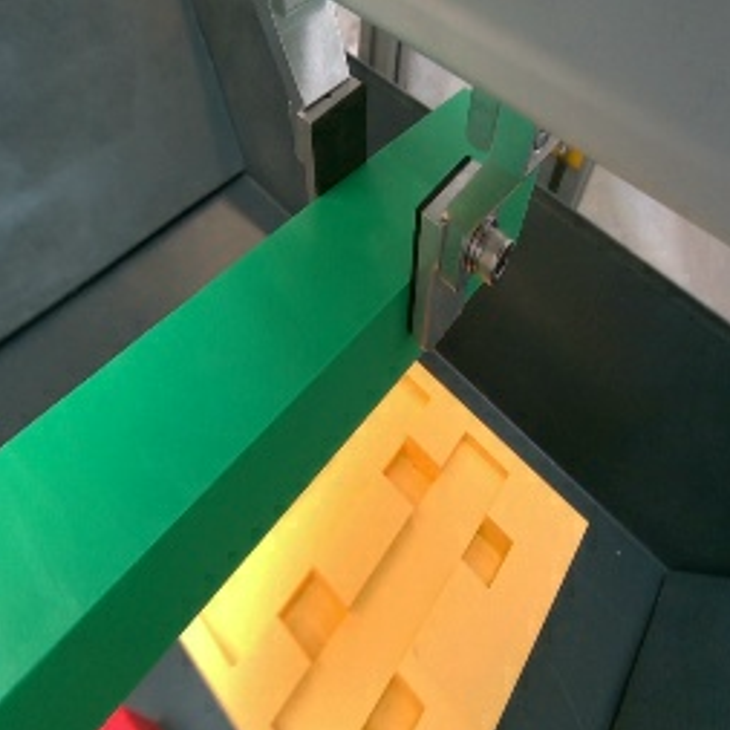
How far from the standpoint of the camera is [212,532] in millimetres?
96

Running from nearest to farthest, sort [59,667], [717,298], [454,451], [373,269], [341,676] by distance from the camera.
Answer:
1. [59,667]
2. [373,269]
3. [341,676]
4. [454,451]
5. [717,298]

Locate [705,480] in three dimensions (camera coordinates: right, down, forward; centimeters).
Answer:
(24.6, 6.3, 32.6)

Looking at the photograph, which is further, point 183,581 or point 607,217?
point 607,217

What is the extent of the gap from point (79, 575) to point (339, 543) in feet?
0.781

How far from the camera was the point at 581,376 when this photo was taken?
14.16 inches

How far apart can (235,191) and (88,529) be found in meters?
0.502

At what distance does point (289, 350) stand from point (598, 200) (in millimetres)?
419

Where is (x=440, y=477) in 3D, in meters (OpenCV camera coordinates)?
(0.057, 0.064, 0.344)

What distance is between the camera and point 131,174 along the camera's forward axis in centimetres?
47.7

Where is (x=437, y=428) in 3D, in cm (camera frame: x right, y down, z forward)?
(5.6, 3.7, 35.2)

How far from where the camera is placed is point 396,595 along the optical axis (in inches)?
11.88

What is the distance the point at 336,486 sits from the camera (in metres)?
0.334

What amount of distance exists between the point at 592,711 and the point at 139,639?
33.9cm

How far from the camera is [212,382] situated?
0.099 meters

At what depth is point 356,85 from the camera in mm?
130

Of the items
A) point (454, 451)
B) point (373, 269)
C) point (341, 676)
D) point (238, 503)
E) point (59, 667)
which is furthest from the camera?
point (454, 451)

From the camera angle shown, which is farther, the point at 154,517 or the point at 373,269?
the point at 373,269

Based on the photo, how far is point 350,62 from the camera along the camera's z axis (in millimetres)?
398

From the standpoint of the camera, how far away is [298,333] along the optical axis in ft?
0.360

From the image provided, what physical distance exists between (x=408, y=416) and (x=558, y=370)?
0.417 ft

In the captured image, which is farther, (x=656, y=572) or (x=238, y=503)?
(x=656, y=572)

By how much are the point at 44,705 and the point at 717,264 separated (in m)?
0.484
